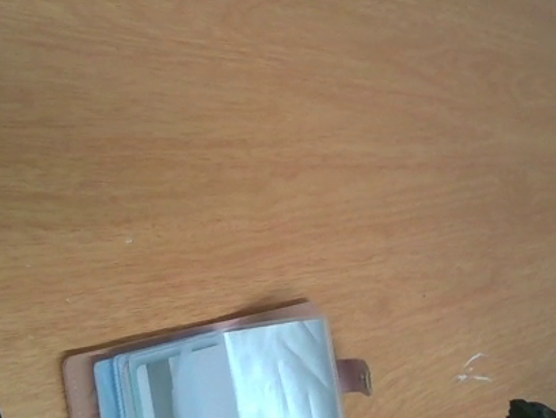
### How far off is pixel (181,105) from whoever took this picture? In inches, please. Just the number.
12.3

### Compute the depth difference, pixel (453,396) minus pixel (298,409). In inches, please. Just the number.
4.5

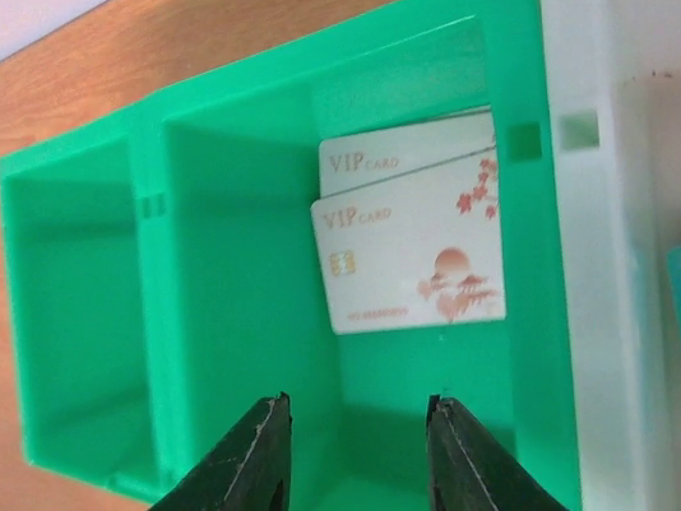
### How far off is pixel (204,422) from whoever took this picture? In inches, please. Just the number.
6.3

